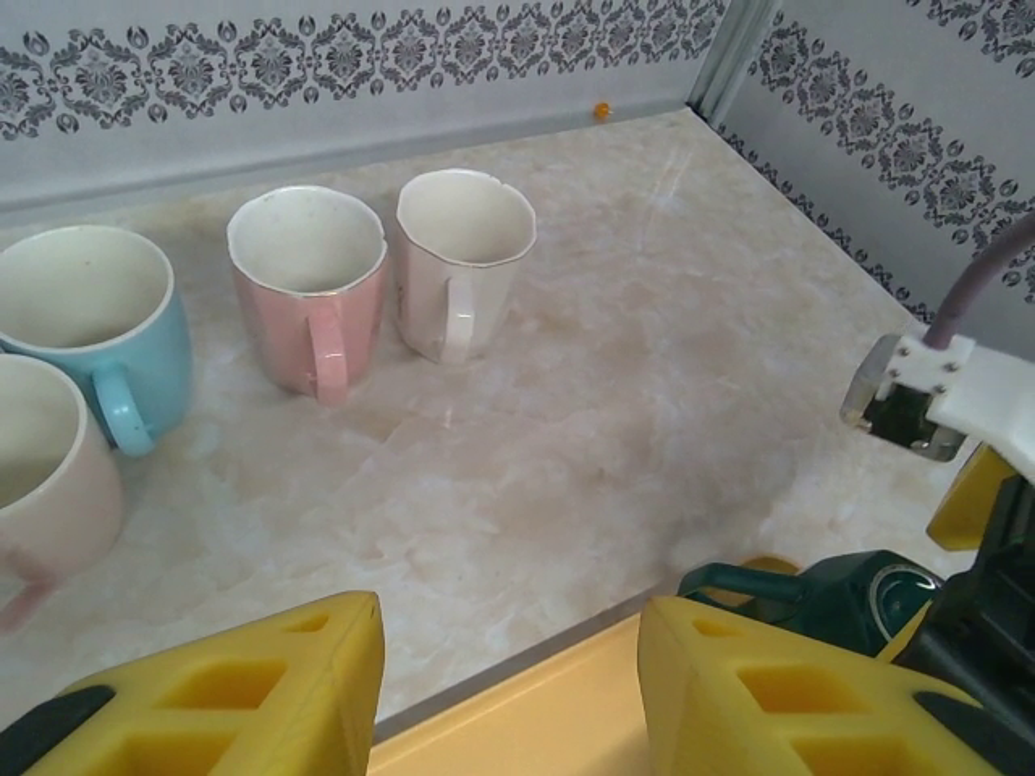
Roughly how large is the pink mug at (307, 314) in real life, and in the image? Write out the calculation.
True span ≈ 12.2 cm
Endpoints: (307, 186), (307, 393)
Apparent span = 393 - 186 = 207 px
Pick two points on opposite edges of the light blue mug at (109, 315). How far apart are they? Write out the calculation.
True span ≈ 7.5 cm
Endpoints: (63, 369), (163, 254)
Apparent span = √((163 - 63)² + (369 - 254)²) = 152 px
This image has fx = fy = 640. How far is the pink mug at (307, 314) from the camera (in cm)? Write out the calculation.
Distance = focal length · true span / apparent span = 640 · 12.2 / 207 = 37.7 cm
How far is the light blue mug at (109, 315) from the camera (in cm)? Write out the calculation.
Distance = focal length · true span / apparent span = 640 · 7.5 / 152 = 31.6 cm
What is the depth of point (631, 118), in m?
0.692
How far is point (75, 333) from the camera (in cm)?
33.5
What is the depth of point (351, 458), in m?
0.391
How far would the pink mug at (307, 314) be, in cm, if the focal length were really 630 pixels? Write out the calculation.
Distance = focal length · true span / apparent span = 630 · 12.2 / 207 = 37.1 cm
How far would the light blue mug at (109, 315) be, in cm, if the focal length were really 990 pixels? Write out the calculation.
Distance = focal length · true span / apparent span = 990 · 7.5 / 152 = 48.8 cm
